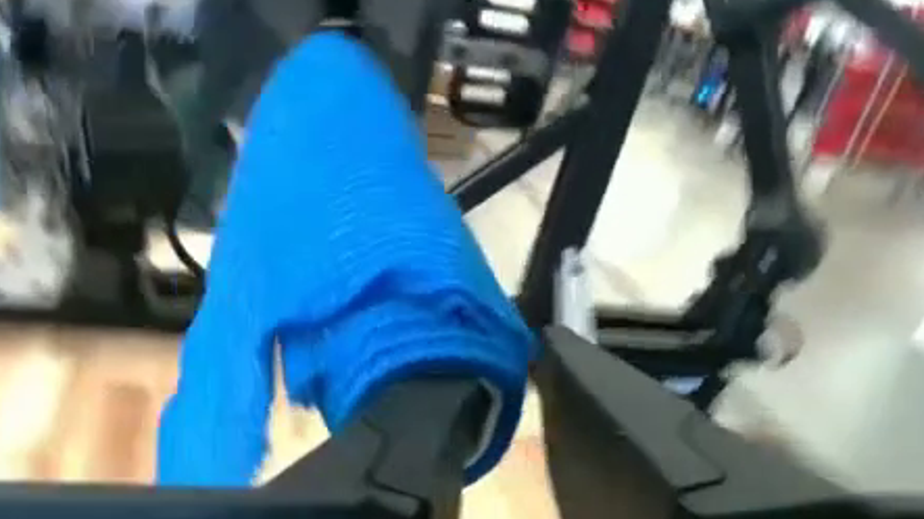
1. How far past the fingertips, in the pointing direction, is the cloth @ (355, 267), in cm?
roughly 0.6 cm
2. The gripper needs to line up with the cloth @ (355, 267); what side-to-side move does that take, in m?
left by 0.023 m
